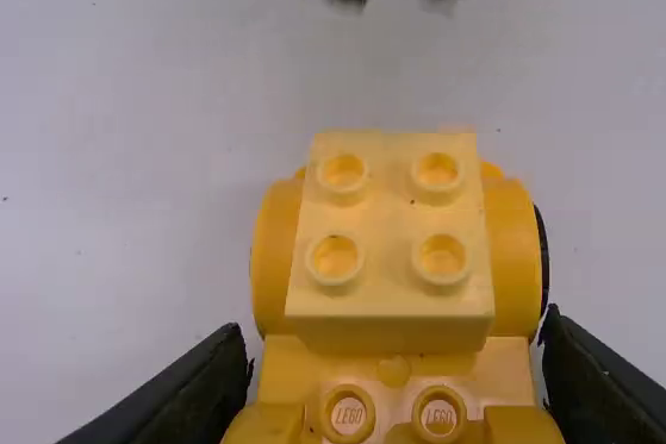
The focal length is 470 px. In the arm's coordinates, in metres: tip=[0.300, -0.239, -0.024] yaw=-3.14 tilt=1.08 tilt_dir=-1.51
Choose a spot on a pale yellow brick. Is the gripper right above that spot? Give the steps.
Pale yellow brick: at (391, 207)
Going straight down, the gripper lands at: (393, 344)
Error right in the image ≈ 0.002 m
Error up in the image ≈ 0.015 m
Image right, in the arm's axes = (cos(yaw), sin(yaw)) = (cos(-3.14), sin(-3.14)) = (-1.000, -0.002)
Image up, in the arm's axes = (-sin(yaw), cos(yaw)) = (0.002, -1.000)
Move = error right × image right + error up × image up = 0.002 × (-1.000, -0.002) + 0.015 × (0.002, -1.000) = (-0.002, -0.015) m
Target = tip + move = (0.300, -0.239) + (-0.002, -0.015) = (0.298, -0.254) m
Distance to move = √((-0.002)² + (-0.015)²) = 0.015 m
Lined up (within 0.02 m)? 0.015 < 0.02, so yes
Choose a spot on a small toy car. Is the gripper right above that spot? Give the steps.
Small toy car: at (280, 368)
Going straight down, the gripper lands at: (393, 344)
Error right in the image ≈ -0.020 m
Error up in the image ≈ -0.006 m
Image right, in the arm's axes = (cos(yaw), sin(yaw)) = (cos(-3.14), sin(-3.14)) = (-1.000, -0.002)
Image up, in the arm's axes = (-sin(yaw), cos(yaw)) = (0.002, -1.000)
Move = error right × image right + error up × image up = -0.020 × (-1.000, -0.002) + (-0.006) × (0.002, -1.000) = (0.020, 0.006) m
Target = tip + move = (0.300, -0.239) + (0.020, 0.006) = (0.320, -0.233) m
Distance to move = √(0.020² + 0.006²) = 0.021 m
Lined up (within 0.02 m)? 0.021 ≥ 0.02, so no
